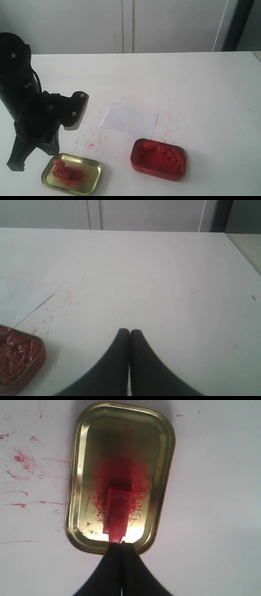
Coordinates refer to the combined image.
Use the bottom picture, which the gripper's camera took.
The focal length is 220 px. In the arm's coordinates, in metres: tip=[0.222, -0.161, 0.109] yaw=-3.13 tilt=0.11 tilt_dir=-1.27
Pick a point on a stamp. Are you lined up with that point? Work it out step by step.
Stamp: at (118, 514)
Where the gripper would land: (121, 515)
Error right in the image ≈ -0.003 m
Error up in the image ≈ 0.001 m
Image right, in the arm's axes = (cos(yaw), sin(yaw)) = (cos(-3.13), sin(-3.13)) = (-1.000, -0.012)
Image up, in the arm's axes = (-sin(yaw), cos(yaw)) = (0.012, -1.000)
Move = error right × image right + error up × image up = -0.003 × (-1.000, -0.012) + 0.001 × (0.012, -1.000) = (0.003, -0.001) m
Goal = tip + move = (0.222, -0.161) + (0.003, -0.001) = (0.225, -0.162) m
Distance to move = √(0.003² + (-0.001)²) = 0.003 m
Lined up (within 0.02 m)? 0.003 < 0.02, so yes
